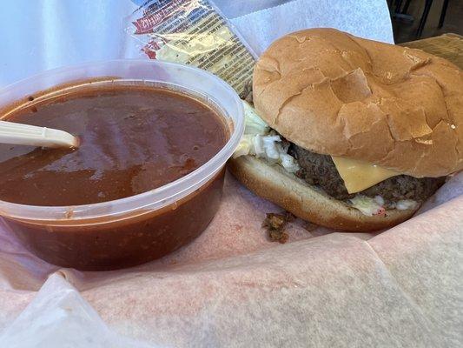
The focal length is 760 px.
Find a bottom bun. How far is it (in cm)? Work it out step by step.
Location: (308, 197)
Opposite edges: (228, 166), (400, 222)
Size in pixels = √((400 - 228)² + (222 - 166)²) = 181 px
True size ≈ 9.6 cm
Depth = focal length × true size / size in pixels = 760 × 9.6 / 181 = 40.3 cm
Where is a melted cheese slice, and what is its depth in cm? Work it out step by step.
Location: (360, 173)
Opposite edges: (336, 168), (400, 174)
Size in pixels = √((400 - 336)² + (174 - 168)²) = 64 px
True size ≈ 3.2 cm
Depth = focal length × true size / size in pixels = 760 × 3.2 / 64 = 38.0 cm
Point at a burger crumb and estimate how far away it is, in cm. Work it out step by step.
Location: (277, 226)
Opposite edges: (275, 241), (279, 214)
Size in pixels = √((279 - 275)² + (241 - 214)²) = 27 px
True size ≈ 1.4 cm
Depth = focal length × true size / size in pixels = 760 × 1.4 / 27 = 39.4 cm
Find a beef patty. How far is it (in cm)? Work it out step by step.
Location: (339, 190)
Opposite edges: (288, 152), (431, 194)
Size in pixels = √((431 - 288)² + (194 - 152)²) = 149 px
True size ≈ 7.8 cm
Depth = focal length × true size / size in pixels = 760 × 7.8 / 149 = 39.8 cm
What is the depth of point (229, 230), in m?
0.404
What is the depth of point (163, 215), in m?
0.356
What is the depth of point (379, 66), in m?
0.422
